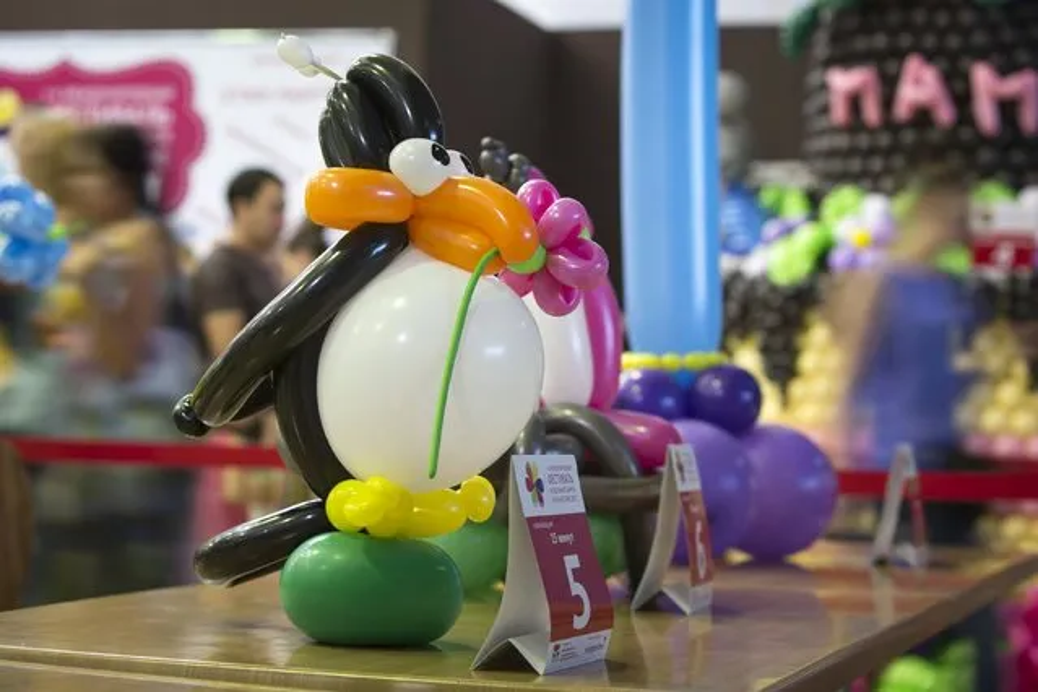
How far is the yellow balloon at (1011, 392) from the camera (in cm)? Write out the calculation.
Edges: (993, 394), (1028, 394)
Actual size: about 11.3 cm
Apparent size = 1028 - 993 = 35 px
Focal length: about 1630 px
Distance = focal length * actual size / apparent size = 1630 * 11.3 / 35 = 526.3 cm
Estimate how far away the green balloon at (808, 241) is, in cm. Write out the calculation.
Edges: (789, 236), (831, 236)
Actual size: about 14.4 cm
Apparent size = 831 - 789 = 42 px
Distance = focal length * actual size / apparent size = 1630 * 14.4 / 42 = 558.9 cm
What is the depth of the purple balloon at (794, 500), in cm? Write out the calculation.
Edges: (775, 425), (775, 561)
Actual size: about 23.0 cm
Apparent size = 561 - 425 = 136 px
Distance = focal length * actual size / apparent size = 1630 * 23.0 / 136 = 275.7 cm
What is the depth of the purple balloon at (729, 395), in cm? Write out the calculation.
Edges: (688, 399), (761, 399)
Actual size: about 11.8 cm
Apparent size = 761 - 688 = 73 px
Distance = focal length * actual size / apparent size = 1630 * 11.8 / 73 = 263.5 cm
